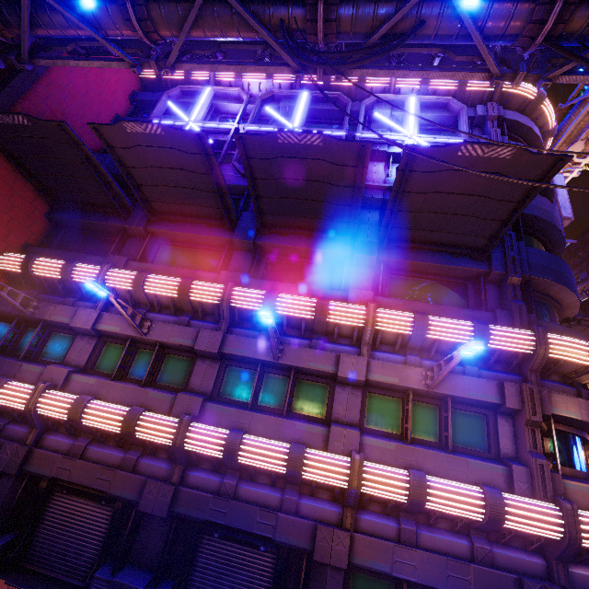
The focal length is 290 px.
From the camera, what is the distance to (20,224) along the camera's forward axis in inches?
500

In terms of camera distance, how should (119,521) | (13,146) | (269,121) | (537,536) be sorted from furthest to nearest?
1. (269,121)
2. (13,146)
3. (119,521)
4. (537,536)

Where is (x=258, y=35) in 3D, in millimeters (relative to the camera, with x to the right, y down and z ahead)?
(-972, -6924, 7871)

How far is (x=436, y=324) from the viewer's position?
376 inches

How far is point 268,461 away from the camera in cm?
823

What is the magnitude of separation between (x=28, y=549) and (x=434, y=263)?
15932 millimetres

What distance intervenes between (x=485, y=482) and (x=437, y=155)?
29.8 ft

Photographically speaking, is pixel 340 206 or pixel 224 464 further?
pixel 340 206

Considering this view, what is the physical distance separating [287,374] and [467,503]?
5.97 meters

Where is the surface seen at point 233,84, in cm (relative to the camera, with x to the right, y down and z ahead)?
(-357, -1225, 1716)

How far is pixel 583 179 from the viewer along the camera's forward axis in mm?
77250

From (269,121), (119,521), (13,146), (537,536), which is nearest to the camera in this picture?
(537,536)

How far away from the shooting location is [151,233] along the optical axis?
42.7 ft

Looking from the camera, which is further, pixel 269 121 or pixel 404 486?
pixel 269 121

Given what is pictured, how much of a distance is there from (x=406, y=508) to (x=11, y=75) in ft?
67.5

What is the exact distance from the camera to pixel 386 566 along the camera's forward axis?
7461mm

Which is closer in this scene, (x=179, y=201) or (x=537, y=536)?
(x=537, y=536)

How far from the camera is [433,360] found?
9.99 meters

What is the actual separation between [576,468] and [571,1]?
12128mm

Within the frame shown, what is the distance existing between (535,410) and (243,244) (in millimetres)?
11251

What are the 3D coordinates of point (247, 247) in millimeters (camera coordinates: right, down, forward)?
(-1989, -1989, 12359)

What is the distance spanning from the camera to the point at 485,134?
14.2 metres

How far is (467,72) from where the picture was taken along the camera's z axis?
7.46m
